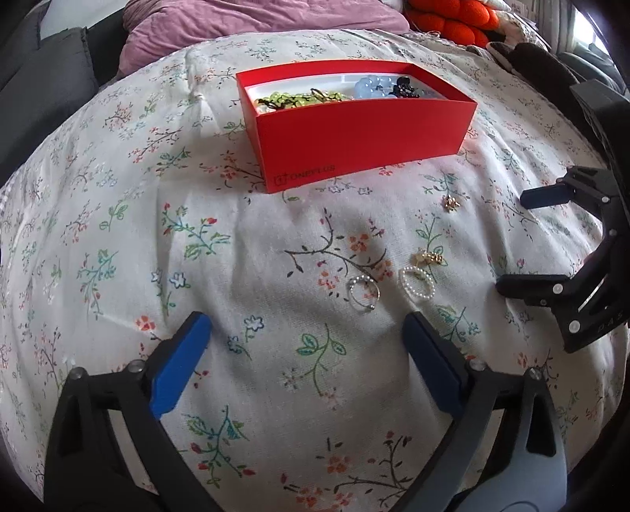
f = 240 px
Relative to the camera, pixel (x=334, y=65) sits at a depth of 17 centimeters.
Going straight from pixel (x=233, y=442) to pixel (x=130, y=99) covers 40 centimeters.
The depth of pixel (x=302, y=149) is 13 centimeters.
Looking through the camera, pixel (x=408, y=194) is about 15 centimeters away.
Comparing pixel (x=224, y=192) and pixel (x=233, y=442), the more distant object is pixel (x=224, y=192).
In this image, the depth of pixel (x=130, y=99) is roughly 23 centimeters.
